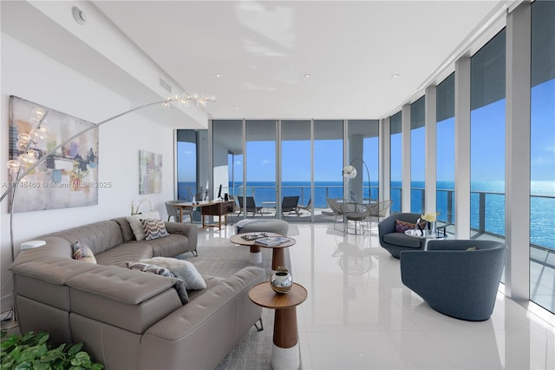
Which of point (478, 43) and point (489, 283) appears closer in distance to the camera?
point (489, 283)

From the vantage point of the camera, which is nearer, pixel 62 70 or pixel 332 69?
pixel 62 70

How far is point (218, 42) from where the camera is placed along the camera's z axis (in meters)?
3.26

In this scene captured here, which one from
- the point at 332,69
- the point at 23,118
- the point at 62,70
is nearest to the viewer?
the point at 23,118

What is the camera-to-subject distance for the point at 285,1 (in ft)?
8.45

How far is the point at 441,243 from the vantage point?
2.94 metres

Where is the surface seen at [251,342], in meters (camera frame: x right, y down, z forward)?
(-0.21, 1.28, 2.03)

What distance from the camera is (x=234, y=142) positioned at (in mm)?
7531

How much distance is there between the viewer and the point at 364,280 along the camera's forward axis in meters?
3.32

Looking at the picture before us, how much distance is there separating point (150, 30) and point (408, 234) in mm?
4354

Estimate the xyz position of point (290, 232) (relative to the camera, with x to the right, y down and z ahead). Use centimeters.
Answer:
(34, 120, 633)

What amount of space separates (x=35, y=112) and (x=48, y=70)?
61cm

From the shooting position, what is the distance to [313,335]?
7.04ft

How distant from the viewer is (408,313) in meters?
2.49

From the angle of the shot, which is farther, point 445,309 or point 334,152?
point 334,152

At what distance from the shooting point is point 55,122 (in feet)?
9.93

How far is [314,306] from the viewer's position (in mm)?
2643

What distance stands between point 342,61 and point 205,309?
3754mm

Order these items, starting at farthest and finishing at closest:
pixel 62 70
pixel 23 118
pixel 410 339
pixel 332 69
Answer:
pixel 332 69 > pixel 62 70 > pixel 23 118 > pixel 410 339

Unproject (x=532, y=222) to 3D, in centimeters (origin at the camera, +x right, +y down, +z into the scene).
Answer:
(282, 42, 275)

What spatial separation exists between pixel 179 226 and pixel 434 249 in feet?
12.4

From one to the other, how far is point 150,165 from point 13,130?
3.07 meters

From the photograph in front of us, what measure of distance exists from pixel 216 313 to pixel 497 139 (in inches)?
174
